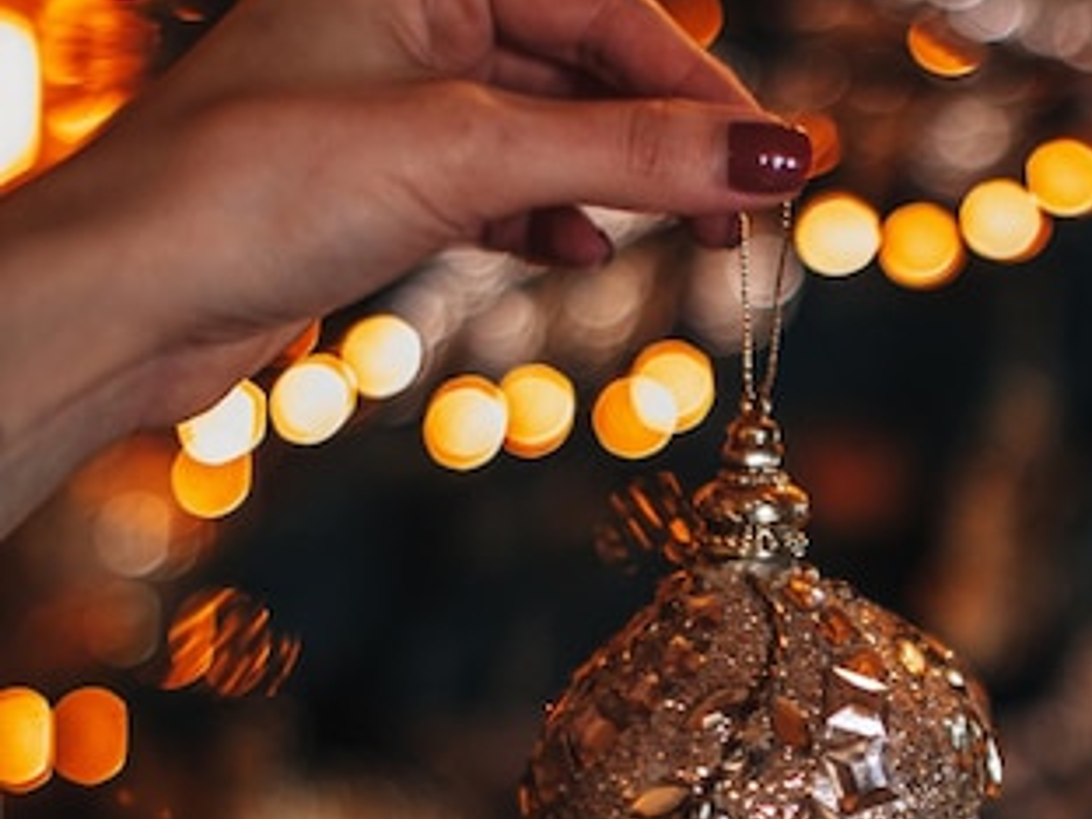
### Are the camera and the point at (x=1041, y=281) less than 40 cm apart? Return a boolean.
False

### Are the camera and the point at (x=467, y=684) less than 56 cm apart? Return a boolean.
False

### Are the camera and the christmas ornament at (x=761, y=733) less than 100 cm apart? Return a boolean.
True

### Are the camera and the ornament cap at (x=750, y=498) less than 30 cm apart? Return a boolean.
False

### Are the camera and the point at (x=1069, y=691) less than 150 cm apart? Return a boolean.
True

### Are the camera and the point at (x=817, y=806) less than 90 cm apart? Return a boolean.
True

